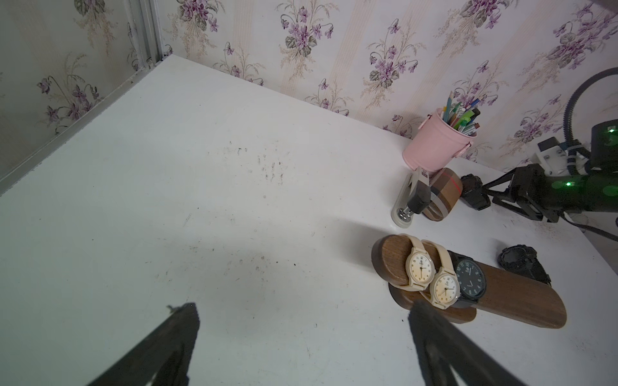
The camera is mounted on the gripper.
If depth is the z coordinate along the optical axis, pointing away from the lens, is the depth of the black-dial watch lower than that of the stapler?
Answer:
Yes.
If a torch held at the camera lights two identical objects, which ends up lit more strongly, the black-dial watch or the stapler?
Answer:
The black-dial watch.
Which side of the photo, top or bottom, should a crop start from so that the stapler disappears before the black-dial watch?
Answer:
Top.
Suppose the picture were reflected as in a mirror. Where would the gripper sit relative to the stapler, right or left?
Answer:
Right.
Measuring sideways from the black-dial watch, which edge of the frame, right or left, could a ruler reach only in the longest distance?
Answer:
Left.
